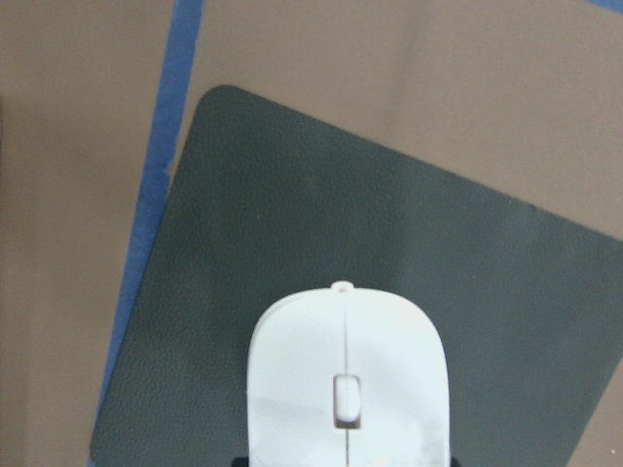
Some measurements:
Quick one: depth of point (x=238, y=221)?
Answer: Point (x=238, y=221) sits 6.8 inches from the camera.
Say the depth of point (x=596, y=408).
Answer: From the lens, point (x=596, y=408) is about 8.3 inches away.
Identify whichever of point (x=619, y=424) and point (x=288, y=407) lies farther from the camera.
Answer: For point (x=619, y=424) versus point (x=288, y=407), the deeper object is point (x=619, y=424).
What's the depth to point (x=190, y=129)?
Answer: Point (x=190, y=129) lies at roughly 6.4 inches from the camera.
